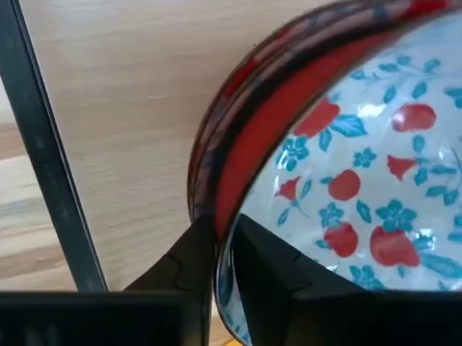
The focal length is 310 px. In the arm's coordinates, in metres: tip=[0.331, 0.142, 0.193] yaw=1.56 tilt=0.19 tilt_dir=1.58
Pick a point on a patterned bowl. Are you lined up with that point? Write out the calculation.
Patterned bowl: at (374, 192)
Going straight down, the gripper lands at: (168, 125)
Gap right in the image ≈ 0.067 m
Gap up in the image ≈ 0.005 m (as if seen from straight overhead; perspective puts the point's pixel below the landing spot)
Image right, in the arm's axes = (cos(yaw), sin(yaw)) = (cos(1.56), sin(1.56)) = (0.011, 1.000)
Image up, in the arm's axes = (-sin(yaw), cos(yaw)) = (-1.000, 0.011)
Move = gap right × image right + gap up × image up = 0.067 × (0.011, 1.000) + 0.005 × (-1.000, 0.011) = (-0.004, 0.067) m
Target = tip + move = (0.331, 0.142) + (-0.004, 0.067) = (0.327, 0.209) m
Distance to move = √((-0.004)² + 0.067²) = 0.067 m
Lined up (within 0.02 m)? 0.067 ≥ 0.02, so no
